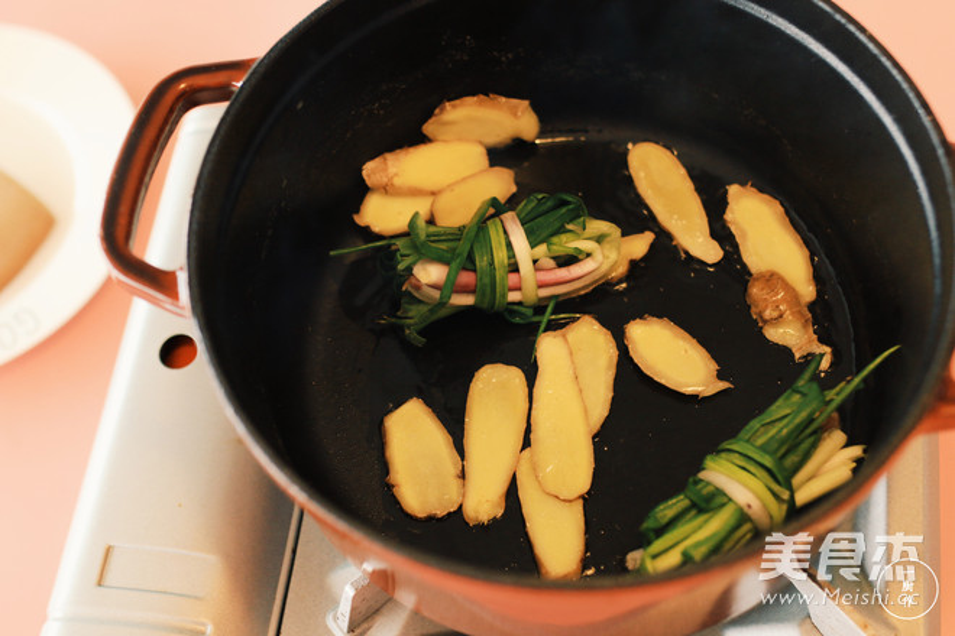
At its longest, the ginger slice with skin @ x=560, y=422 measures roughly 5.8 centimeters.
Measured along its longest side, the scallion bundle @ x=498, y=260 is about 10.4 centimeters.
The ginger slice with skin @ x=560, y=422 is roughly 1.9 centimeters across.
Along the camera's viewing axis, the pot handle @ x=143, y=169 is 37.9 centimeters out.
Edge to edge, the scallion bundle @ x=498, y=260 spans 4.5 centimeters.
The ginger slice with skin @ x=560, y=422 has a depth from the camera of 40.9 centimeters.
